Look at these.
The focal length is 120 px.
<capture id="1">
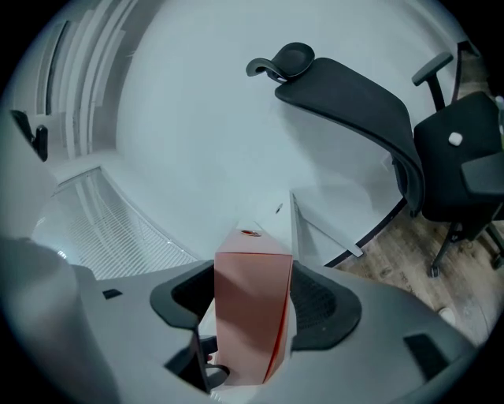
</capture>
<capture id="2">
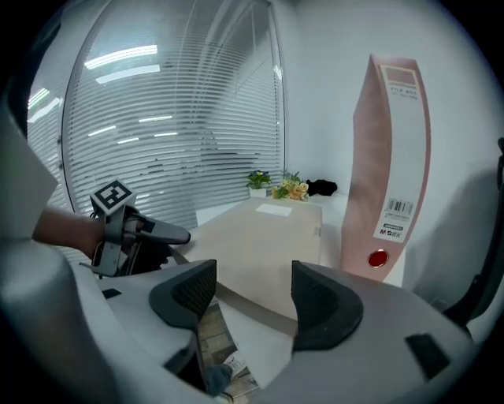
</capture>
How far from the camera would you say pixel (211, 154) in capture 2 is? 48.2 centimeters
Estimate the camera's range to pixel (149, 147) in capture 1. 75.9 centimeters
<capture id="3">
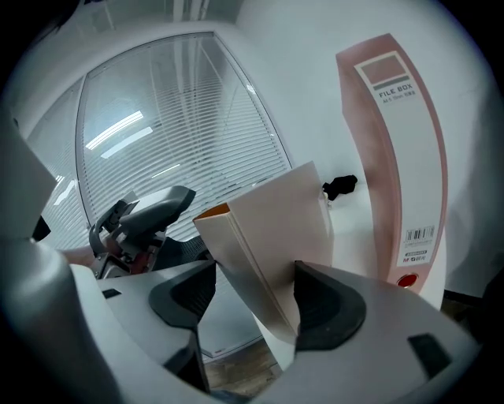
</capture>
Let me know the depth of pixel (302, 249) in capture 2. 16.5 centimeters
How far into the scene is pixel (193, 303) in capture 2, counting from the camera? 5.5 centimeters
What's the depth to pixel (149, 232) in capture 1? 67.2 centimeters
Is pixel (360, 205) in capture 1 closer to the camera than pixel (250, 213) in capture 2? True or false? False
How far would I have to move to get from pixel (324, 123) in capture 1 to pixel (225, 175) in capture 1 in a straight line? 61.2 centimeters
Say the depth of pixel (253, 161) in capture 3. 60.0 centimeters
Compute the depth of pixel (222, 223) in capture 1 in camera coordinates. 88.8 centimeters
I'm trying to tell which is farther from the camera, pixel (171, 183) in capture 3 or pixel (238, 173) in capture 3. Pixel (238, 173) in capture 3
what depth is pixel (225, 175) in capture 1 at 71.4 centimeters
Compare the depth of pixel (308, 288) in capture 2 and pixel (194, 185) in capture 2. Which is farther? Pixel (194, 185) in capture 2
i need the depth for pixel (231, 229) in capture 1 89.4 centimeters
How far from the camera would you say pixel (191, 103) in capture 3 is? 46.9 centimeters
